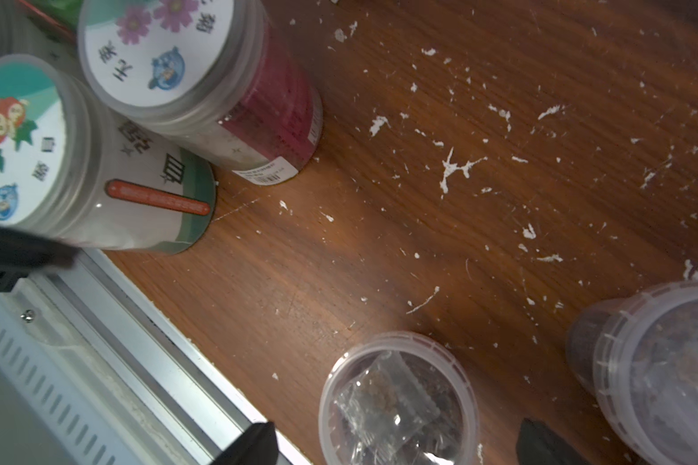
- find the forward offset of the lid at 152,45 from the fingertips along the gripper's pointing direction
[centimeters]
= 9.8
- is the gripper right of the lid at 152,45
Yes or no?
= yes
